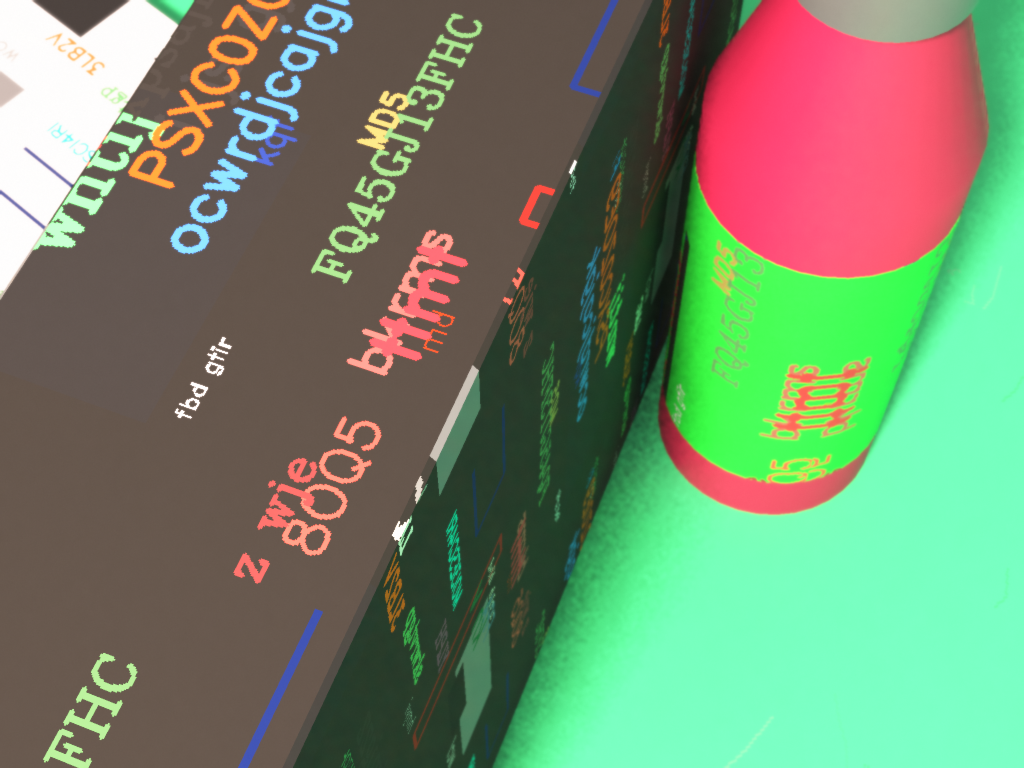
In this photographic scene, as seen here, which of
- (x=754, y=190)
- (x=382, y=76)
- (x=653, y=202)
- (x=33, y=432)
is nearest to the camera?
(x=33, y=432)

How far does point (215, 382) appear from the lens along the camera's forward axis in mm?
195

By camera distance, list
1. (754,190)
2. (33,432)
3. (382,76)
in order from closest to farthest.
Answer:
(33,432)
(382,76)
(754,190)

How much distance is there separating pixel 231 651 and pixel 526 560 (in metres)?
0.108

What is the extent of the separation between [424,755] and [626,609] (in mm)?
104

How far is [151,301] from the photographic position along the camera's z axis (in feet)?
0.658

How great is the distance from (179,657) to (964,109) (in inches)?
5.95

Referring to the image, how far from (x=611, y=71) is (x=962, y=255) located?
0.631 ft

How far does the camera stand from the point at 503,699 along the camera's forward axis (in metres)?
0.308

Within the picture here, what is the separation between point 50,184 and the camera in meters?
0.385

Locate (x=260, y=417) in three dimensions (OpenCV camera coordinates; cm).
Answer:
(-2.9, 0.4, 19.2)

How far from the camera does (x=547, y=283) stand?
219mm

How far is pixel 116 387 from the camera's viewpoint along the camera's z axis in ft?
0.638

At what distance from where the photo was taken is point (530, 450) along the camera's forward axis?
24.9 cm

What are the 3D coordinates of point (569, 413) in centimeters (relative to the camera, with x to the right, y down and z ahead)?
(0.9, 0.5, 27.4)

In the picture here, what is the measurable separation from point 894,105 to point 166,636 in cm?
13.7

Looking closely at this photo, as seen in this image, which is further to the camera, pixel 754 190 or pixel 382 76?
pixel 754 190

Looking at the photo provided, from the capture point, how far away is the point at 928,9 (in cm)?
23.4

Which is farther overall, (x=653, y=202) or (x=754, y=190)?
(x=653, y=202)

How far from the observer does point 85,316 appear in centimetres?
19.9

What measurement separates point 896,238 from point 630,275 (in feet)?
0.154

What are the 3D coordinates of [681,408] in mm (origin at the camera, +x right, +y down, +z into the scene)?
(35, 5, 339)
